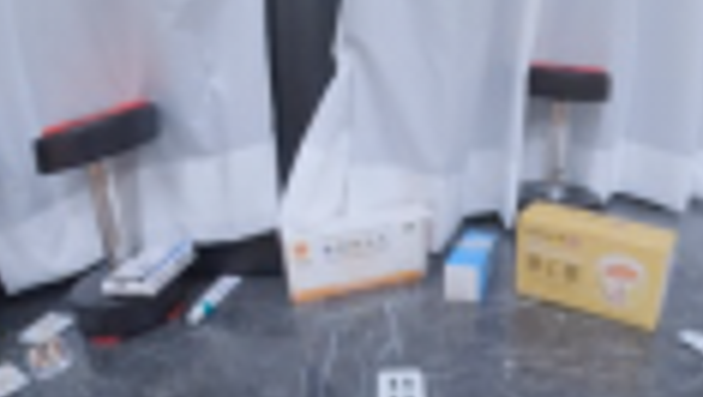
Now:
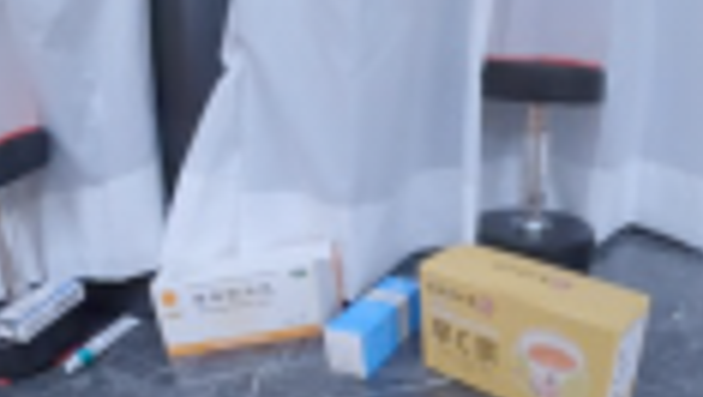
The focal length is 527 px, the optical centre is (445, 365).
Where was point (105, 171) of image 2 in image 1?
[225, 143]
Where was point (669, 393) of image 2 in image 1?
[686, 302]
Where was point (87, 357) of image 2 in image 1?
[208, 309]
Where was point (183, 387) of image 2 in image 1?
[325, 320]
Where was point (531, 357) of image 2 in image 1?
[606, 274]
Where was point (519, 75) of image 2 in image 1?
[555, 78]
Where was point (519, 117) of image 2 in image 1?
[545, 109]
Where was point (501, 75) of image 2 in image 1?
[541, 77]
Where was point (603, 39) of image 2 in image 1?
[606, 47]
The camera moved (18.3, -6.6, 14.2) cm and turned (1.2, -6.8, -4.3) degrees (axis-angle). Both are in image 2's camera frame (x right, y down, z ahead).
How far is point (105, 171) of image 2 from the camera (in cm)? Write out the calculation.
Same point in image 1: (225, 143)
Lens distortion: too large to triangulate
Depth ≈ 44.3 cm
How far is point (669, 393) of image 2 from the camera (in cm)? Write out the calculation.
Same point in image 1: (686, 302)
Lens distortion: too large to triangulate
Depth ≈ 43.6 cm
